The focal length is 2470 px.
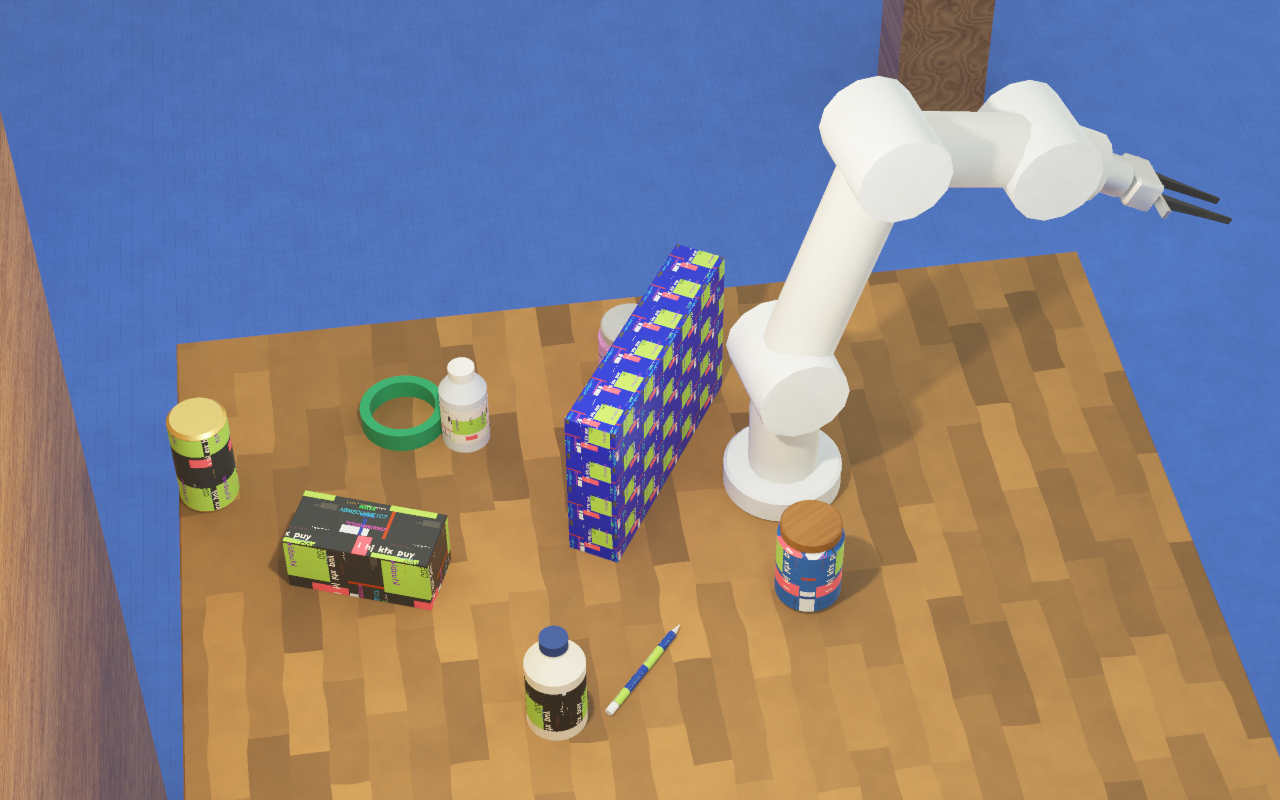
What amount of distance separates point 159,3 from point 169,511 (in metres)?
1.402

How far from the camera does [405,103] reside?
475.9cm

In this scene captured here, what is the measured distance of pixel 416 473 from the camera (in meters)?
2.790

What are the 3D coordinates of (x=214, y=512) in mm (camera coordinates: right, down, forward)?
(-475, 125, 2750)

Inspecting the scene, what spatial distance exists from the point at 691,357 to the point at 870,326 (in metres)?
0.315

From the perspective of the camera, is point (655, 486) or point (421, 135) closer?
point (655, 486)

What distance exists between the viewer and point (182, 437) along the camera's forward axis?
2666mm

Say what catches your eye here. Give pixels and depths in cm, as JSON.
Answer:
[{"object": "can", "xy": [202, 454], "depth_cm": 268.1}]

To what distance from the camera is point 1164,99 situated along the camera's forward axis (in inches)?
187.07

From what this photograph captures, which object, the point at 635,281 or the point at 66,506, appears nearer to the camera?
the point at 66,506

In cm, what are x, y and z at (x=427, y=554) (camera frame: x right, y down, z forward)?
(-22.5, 16.3, 260.7)

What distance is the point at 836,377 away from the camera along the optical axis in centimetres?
260.5

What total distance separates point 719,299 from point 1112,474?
486 mm

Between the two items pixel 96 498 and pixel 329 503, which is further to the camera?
pixel 96 498

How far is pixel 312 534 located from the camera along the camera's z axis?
2628mm

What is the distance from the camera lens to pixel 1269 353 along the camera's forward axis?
167.59 inches

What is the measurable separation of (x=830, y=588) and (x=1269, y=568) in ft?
4.988

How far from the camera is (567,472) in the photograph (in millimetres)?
2623
